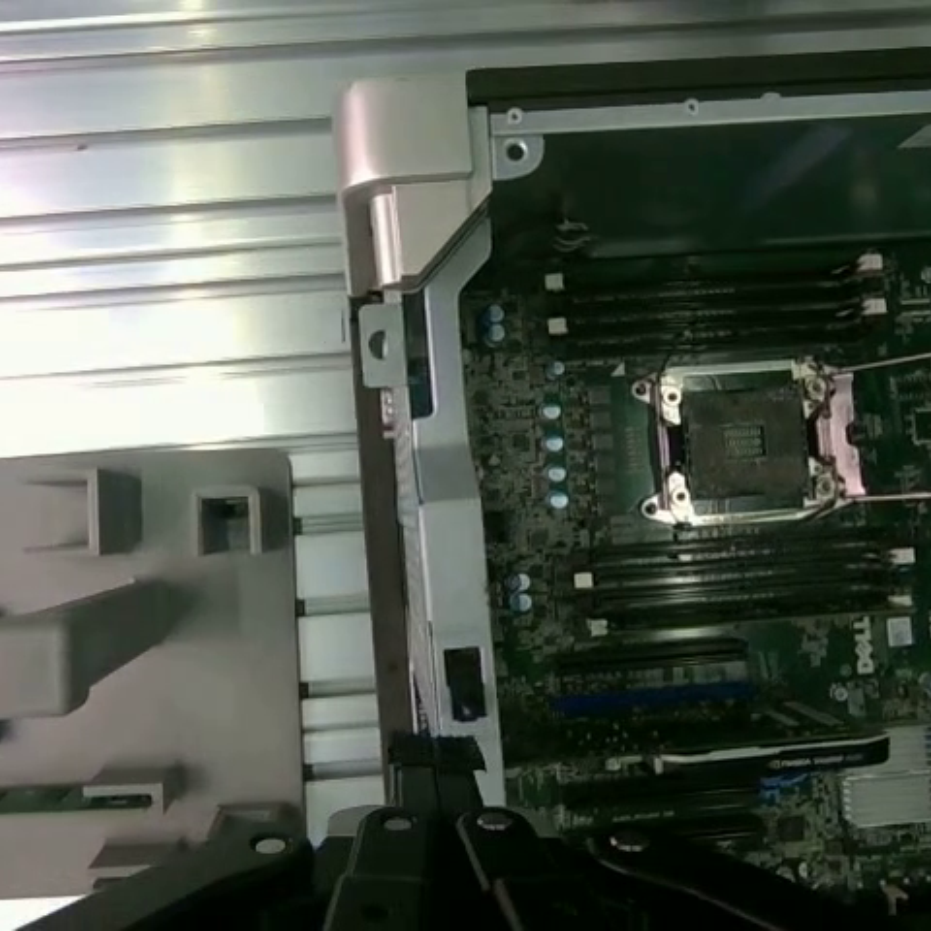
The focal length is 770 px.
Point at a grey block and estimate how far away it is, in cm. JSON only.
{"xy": [41, 660], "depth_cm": 22.6}
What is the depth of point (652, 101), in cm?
21.3
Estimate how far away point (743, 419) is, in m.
0.360
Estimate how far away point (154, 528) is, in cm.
36.8
